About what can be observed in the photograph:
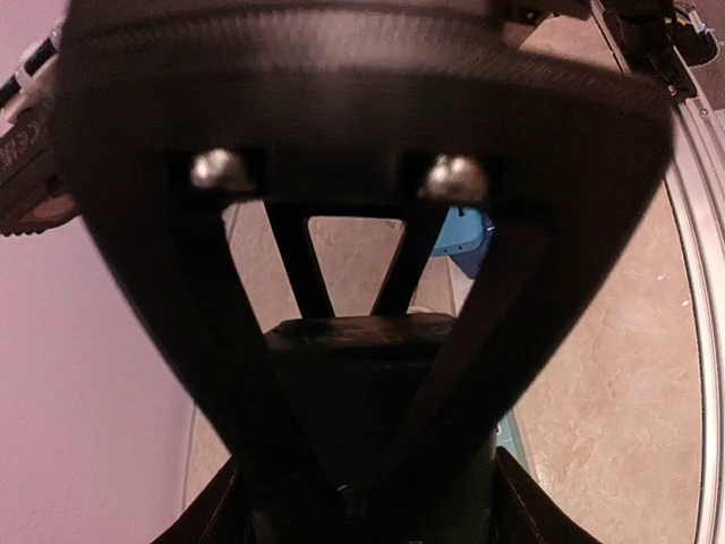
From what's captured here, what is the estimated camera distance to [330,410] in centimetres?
7.5

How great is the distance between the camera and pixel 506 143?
0.118ft

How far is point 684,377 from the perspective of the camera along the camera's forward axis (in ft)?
0.842

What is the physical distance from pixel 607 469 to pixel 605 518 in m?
0.044

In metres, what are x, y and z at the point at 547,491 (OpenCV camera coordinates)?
(0.163, 0.193, 0.293)

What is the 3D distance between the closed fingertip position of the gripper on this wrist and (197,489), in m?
0.617

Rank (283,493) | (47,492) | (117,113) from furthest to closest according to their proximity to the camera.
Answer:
1. (47,492)
2. (283,493)
3. (117,113)

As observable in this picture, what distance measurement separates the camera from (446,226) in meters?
0.331

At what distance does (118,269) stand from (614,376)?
36.9cm

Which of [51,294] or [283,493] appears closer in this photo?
[283,493]

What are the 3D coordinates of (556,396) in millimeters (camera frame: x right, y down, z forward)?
(175, 111, 323)

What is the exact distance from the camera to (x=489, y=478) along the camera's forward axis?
75 millimetres

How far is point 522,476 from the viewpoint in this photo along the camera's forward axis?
0.074 m

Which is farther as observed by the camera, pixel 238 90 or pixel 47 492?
pixel 47 492

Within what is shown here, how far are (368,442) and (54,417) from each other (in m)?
0.628

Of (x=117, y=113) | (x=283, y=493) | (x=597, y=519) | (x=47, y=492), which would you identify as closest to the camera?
(x=117, y=113)

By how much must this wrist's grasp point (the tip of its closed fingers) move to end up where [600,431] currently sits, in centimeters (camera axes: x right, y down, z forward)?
(20.4, 8.6, 19.2)

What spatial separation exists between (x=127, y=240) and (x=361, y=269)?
480 millimetres

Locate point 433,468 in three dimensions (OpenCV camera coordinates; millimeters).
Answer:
(12, 33, 61)

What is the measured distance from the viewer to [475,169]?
0.129ft

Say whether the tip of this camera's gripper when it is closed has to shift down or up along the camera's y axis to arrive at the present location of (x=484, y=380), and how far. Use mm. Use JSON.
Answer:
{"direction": "up", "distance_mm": 37}

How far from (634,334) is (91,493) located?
754mm

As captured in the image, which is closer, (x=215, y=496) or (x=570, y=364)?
(x=215, y=496)

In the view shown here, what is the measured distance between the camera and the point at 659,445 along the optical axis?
0.819 feet

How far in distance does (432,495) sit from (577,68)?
7.1cm

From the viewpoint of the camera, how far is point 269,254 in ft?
2.137

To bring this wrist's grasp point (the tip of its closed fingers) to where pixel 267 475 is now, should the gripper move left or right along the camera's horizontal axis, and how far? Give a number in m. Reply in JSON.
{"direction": "left", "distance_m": 0.018}
